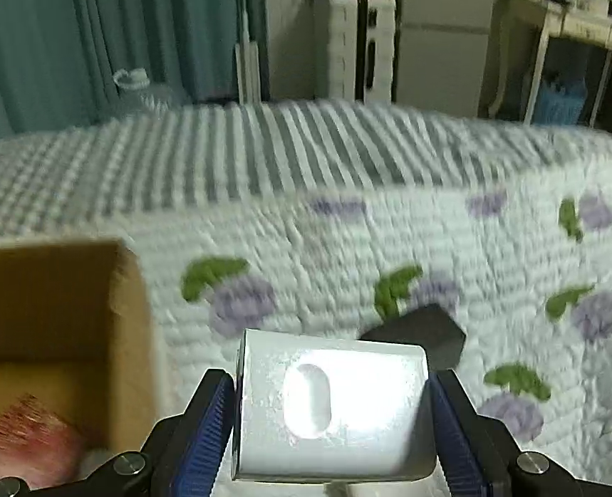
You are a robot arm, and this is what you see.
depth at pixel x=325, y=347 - 4 inches.
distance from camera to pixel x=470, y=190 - 15 inches.
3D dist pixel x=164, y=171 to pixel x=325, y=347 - 12 inches.
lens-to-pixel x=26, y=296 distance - 9 inches.
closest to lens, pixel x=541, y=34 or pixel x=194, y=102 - Pixel x=541, y=34.
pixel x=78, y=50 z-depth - 69 inches.
